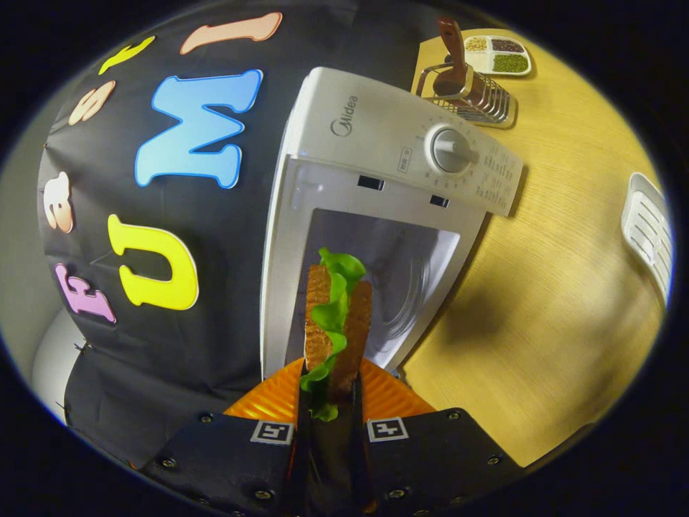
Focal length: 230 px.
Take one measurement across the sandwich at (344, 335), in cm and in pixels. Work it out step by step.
Physical span ≈ 3.3 cm
Edges: (304, 333), (367, 337)
Apparent span = √((367 − 304)² + (337 − 333)²) = 63 px
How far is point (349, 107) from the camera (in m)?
0.114
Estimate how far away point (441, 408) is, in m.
0.257
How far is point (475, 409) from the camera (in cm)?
19.8
